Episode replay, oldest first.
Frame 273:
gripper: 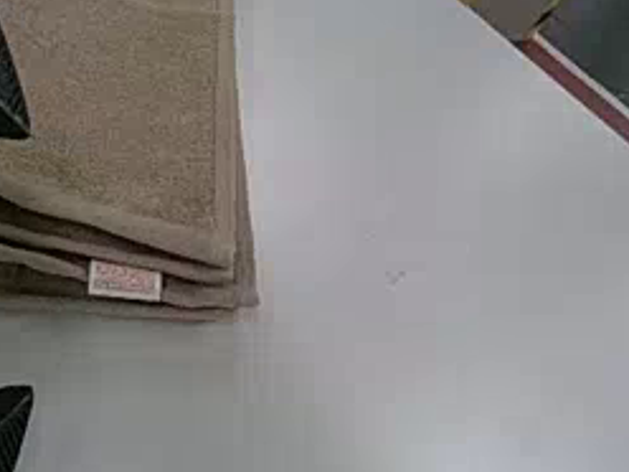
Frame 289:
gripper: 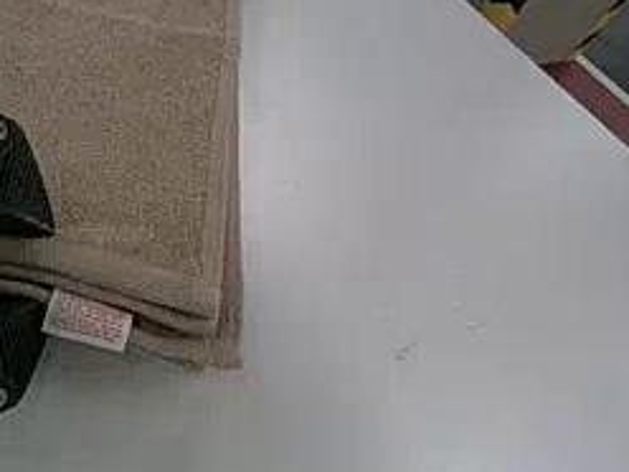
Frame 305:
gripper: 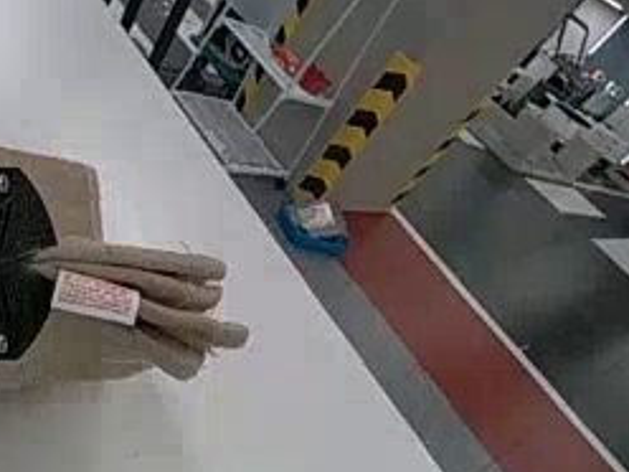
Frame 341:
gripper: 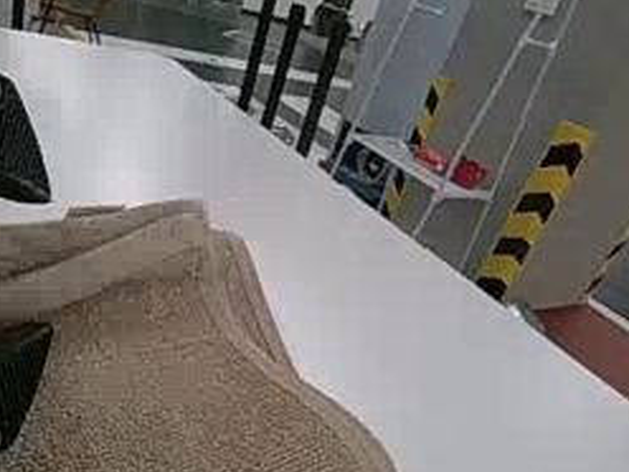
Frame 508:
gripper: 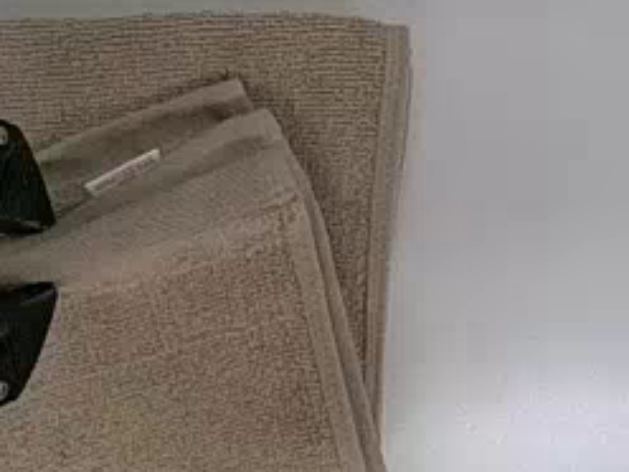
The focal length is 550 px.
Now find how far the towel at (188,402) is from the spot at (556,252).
It's about 17.8cm.

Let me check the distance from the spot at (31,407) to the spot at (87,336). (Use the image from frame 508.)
Close to 3.7cm.

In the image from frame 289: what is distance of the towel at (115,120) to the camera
It's 27.8cm away.

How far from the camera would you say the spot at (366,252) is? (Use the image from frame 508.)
Its depth is about 23.2cm.

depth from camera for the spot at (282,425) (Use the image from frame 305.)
That's 43.6cm.

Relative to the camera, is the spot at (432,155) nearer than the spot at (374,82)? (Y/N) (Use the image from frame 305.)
N.

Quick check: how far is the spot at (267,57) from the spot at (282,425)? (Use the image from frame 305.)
Roughly 211.8cm in a straight line.

